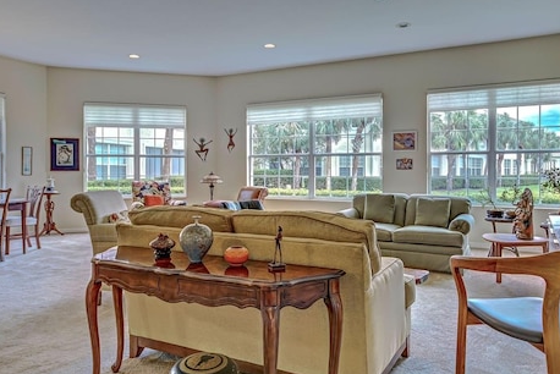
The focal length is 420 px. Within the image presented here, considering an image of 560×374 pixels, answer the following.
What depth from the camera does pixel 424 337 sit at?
115 inches

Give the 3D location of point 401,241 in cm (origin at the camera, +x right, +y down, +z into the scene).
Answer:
(142, 63, 496)

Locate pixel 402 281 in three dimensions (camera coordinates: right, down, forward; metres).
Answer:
(0.70, 0.54, 2.43)

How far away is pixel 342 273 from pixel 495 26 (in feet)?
15.5

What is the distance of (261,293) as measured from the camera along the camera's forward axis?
166 centimetres

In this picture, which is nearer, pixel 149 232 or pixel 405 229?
pixel 149 232

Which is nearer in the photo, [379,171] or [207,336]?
[207,336]

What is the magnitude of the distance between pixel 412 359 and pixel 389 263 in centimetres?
68

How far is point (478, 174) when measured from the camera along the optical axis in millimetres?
6143

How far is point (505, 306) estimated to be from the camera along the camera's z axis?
2.11 m

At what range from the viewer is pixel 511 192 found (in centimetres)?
591

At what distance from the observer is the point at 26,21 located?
5.06 meters

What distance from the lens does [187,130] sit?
812 centimetres

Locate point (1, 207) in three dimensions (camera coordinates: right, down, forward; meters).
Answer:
(-3.54, 0.25, 5.46)

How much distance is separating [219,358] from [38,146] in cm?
678

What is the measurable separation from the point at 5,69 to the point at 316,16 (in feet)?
17.0

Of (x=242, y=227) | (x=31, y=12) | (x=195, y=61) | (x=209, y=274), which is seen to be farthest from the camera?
(x=195, y=61)

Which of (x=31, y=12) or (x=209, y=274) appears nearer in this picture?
(x=209, y=274)

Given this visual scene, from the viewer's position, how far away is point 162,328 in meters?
2.54

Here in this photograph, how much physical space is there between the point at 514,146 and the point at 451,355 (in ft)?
14.0

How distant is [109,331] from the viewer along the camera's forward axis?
3.04 meters

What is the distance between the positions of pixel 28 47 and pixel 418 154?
6.00 meters

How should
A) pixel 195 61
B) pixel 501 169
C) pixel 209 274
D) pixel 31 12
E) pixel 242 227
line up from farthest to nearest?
pixel 195 61 > pixel 501 169 > pixel 31 12 > pixel 242 227 > pixel 209 274
